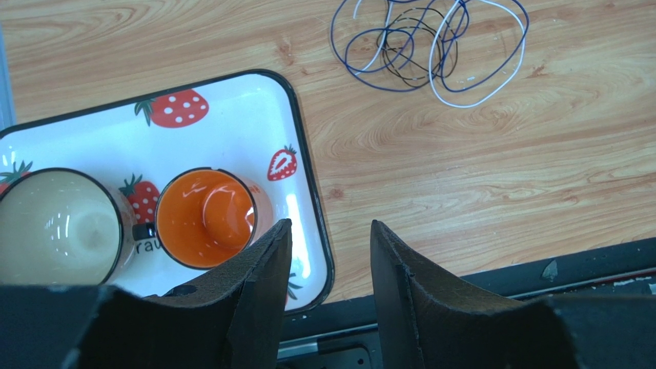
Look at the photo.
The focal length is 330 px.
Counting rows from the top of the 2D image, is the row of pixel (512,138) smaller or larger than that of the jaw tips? Smaller.
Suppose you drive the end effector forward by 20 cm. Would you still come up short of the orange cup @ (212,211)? No.
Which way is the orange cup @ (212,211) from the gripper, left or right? left
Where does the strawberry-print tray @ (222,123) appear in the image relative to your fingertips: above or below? Above.
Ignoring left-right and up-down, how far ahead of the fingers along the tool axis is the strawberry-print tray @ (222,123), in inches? 8.3
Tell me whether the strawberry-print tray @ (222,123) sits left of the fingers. Yes.
